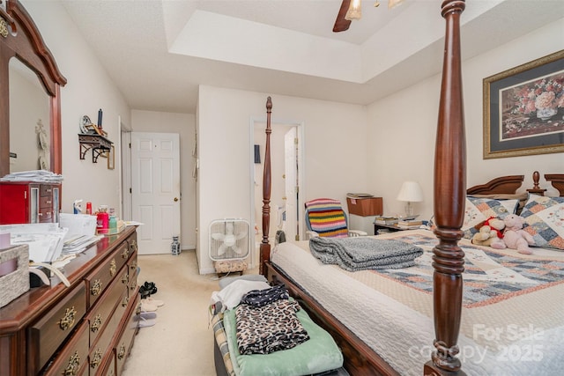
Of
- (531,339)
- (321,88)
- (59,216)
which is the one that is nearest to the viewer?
(531,339)

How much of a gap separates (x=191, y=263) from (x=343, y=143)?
9.78 feet

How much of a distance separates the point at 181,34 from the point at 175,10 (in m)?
0.35

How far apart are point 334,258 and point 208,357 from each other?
1.19 metres

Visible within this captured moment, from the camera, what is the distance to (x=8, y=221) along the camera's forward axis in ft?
3.33

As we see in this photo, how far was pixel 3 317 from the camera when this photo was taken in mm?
612

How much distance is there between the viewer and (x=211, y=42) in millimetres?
2783

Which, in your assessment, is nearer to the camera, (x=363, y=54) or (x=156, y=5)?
(x=156, y=5)

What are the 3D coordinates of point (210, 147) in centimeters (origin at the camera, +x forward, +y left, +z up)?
(359, 95, 54)

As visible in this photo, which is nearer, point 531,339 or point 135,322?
point 531,339

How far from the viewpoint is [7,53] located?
4.02 ft

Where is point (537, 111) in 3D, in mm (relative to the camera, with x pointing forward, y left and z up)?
(2354, -2222, 668)

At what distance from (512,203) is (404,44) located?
6.09 feet

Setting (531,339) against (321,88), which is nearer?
(531,339)

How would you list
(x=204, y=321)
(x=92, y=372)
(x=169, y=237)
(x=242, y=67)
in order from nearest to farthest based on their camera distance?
(x=92, y=372)
(x=204, y=321)
(x=242, y=67)
(x=169, y=237)

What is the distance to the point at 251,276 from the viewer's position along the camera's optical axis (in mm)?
2139

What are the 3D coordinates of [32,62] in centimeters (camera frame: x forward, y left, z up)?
(143, 132, 66)

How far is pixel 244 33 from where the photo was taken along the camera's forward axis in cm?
291

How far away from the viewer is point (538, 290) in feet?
3.81

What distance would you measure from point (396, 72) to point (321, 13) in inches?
43.8

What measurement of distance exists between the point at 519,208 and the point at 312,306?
1.94m

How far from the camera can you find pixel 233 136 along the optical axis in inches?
146

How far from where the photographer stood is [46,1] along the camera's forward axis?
1.70m
